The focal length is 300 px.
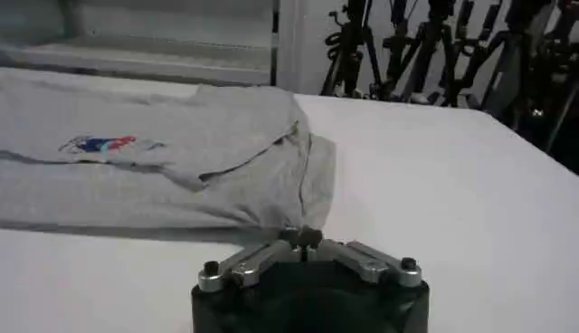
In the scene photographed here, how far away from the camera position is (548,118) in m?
1.005

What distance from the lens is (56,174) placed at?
310mm

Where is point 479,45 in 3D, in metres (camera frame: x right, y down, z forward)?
(0.704, -0.478, 1.122)

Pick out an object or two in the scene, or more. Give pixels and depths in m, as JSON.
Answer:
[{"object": "T-shirt", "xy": [182, 171], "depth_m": 0.320}]

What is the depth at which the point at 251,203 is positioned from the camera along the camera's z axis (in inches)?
11.01

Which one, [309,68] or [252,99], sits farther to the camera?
[309,68]

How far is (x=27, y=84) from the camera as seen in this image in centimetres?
53.1

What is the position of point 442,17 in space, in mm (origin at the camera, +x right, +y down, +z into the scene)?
(490, -505, 971)

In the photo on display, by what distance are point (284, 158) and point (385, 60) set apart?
1.137 meters

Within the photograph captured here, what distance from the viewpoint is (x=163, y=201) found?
284mm

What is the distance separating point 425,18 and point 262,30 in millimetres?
694

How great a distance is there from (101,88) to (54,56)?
683 mm

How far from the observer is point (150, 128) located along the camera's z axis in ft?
1.375

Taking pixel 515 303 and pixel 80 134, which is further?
pixel 80 134

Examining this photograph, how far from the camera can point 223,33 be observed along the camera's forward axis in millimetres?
1272

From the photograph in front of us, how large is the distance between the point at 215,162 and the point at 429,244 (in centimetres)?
23.5

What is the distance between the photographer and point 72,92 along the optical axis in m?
0.515
